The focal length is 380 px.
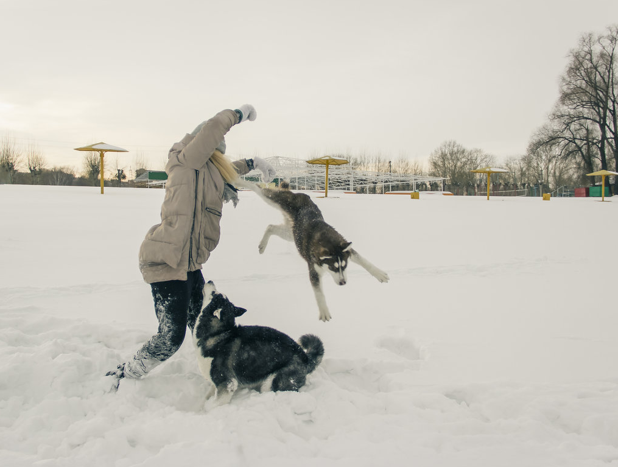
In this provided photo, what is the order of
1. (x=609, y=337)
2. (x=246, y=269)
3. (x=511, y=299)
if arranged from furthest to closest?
(x=246, y=269)
(x=511, y=299)
(x=609, y=337)

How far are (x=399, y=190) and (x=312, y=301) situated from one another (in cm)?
3463

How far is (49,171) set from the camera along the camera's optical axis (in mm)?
38024

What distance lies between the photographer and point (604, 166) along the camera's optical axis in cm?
3711

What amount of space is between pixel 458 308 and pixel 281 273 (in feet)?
10.3

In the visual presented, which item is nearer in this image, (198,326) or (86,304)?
(198,326)

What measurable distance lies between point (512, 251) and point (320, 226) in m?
7.82

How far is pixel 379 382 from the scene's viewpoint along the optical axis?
12.0ft

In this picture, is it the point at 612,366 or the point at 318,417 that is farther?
the point at 612,366

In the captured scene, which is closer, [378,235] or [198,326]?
[198,326]

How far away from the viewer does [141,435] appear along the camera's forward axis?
9.07ft

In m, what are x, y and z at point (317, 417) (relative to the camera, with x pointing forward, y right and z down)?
(3.04, 0.07, 1.50)

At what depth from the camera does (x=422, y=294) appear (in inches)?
246

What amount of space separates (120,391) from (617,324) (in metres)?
6.02

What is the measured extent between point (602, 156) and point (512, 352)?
43.0 m

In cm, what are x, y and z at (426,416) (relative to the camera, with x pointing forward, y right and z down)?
(304, 95, 148)

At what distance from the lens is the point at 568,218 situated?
49.8ft

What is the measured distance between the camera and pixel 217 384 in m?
3.16

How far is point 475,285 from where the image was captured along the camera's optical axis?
22.3 ft

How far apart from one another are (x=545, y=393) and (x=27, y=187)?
24930mm

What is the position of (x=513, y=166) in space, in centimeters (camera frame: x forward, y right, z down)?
(7961, 4322, -1414)

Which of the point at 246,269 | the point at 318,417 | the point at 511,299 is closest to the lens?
the point at 318,417

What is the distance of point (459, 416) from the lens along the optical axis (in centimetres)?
305
